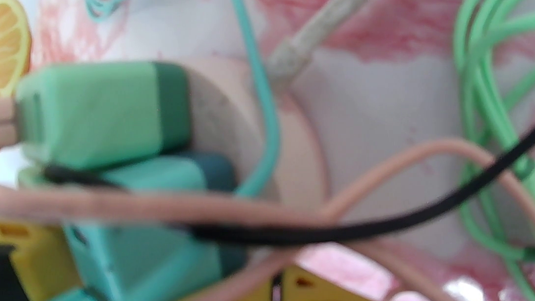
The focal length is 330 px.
> To get the teal plug @ 146,236 out of the picture by the shortest sideways route, do I slide it left or right?
Left.
> If the photo is rotated 90 degrees clockwise, which ends up farther left: the socket @ 220,103 or the teal plug @ 146,236?
The teal plug.
